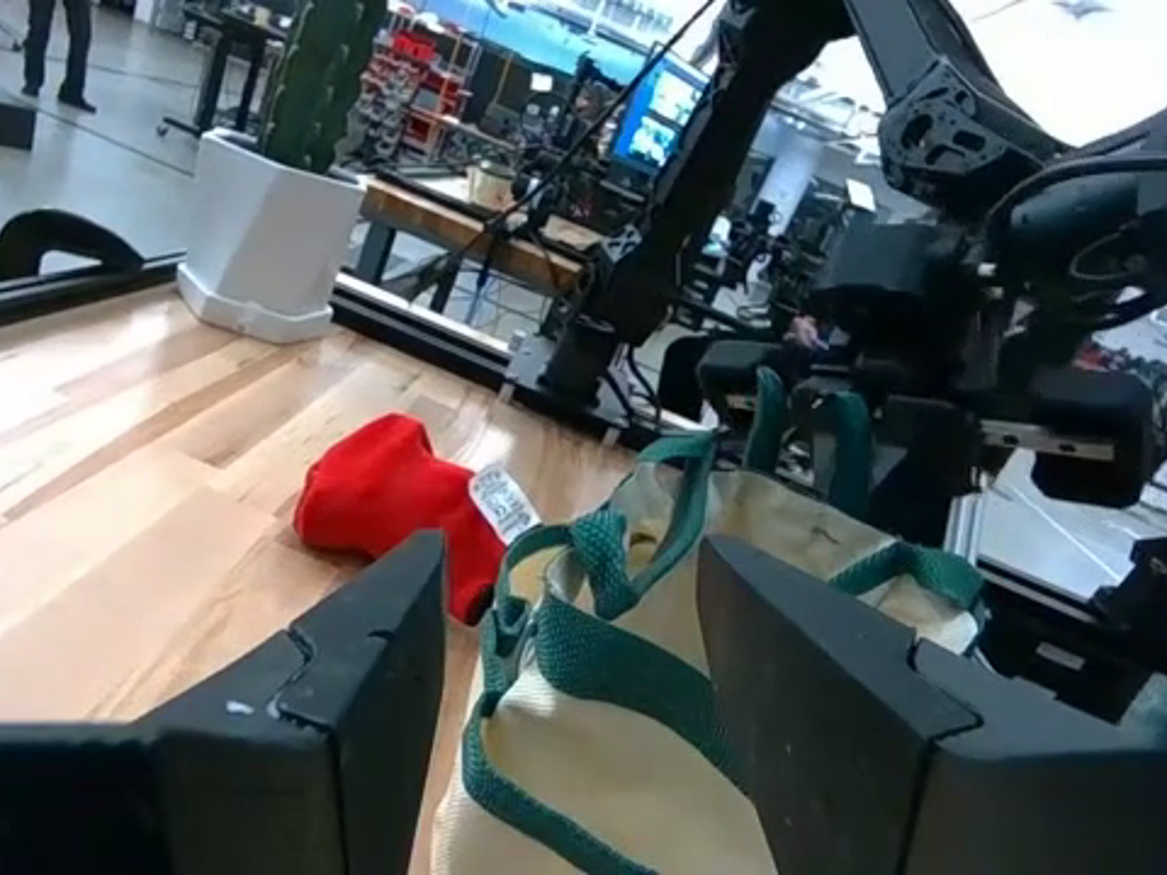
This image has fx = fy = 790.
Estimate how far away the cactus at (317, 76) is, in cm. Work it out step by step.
True size: about 6.3 cm
Endpoints: (277, 63), (358, 90)
Apparent size = sqrt((358 - 277)^2 + (90 - 63)^2) = 85 px
Distance from the camera = focal length * true size / apparent size = 790 * 6.3 / 85 = 58.6 cm
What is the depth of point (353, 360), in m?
0.70
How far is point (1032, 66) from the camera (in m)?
3.42
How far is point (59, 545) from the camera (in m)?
0.35
